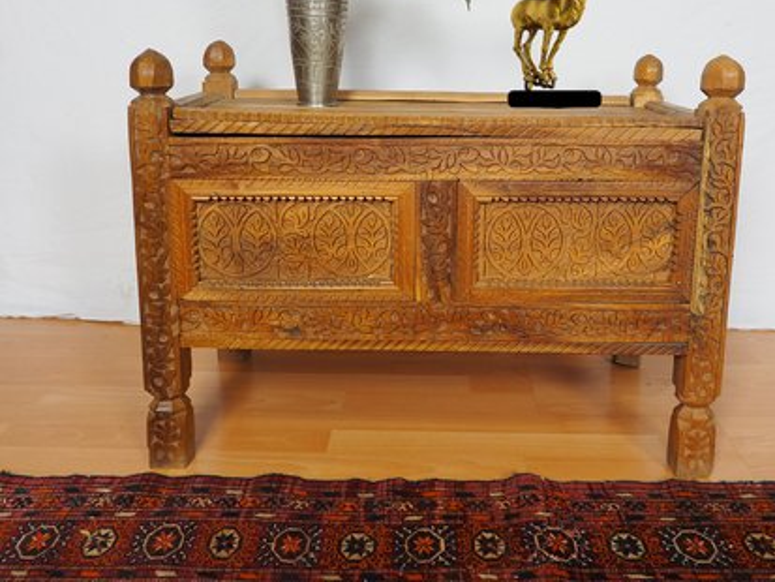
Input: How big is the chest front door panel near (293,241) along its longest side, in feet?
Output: 1.1 feet.
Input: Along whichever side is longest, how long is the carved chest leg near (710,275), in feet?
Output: 2.0 feet.
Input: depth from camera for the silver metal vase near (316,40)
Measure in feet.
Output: 5.7 feet.
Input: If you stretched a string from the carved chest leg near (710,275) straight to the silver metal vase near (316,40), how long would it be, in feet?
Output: 2.2 feet.
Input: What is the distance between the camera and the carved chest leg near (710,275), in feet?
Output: 5.4 feet.
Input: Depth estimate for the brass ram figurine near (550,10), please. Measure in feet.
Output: 5.9 feet.
